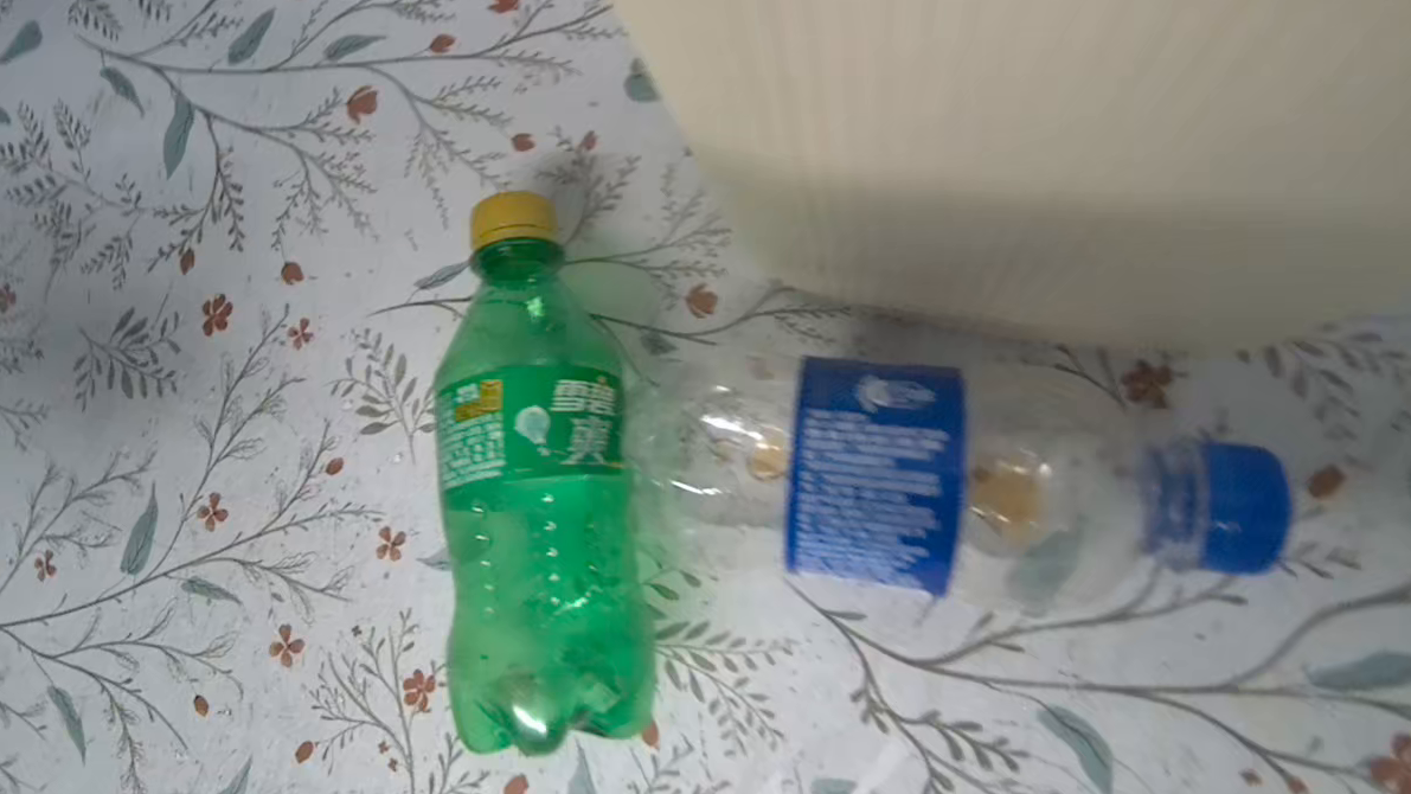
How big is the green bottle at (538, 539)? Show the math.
Real span ≈ 15.8 cm
Edges: (506, 191), (558, 746)
Span in the image = √((558 - 506)² + (746 - 191)²) = 557 px
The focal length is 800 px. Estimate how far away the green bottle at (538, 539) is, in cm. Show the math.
Distance = focal length · real span / span in the image = 800 · 15.8 / 557 = 22.7 cm
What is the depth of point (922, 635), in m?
0.237
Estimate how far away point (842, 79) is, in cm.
12.1
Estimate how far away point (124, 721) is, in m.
0.314
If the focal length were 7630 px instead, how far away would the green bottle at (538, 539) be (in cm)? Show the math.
Distance = focal length · real span / span in the image = 7630 · 15.8 / 557 = 216.4 cm
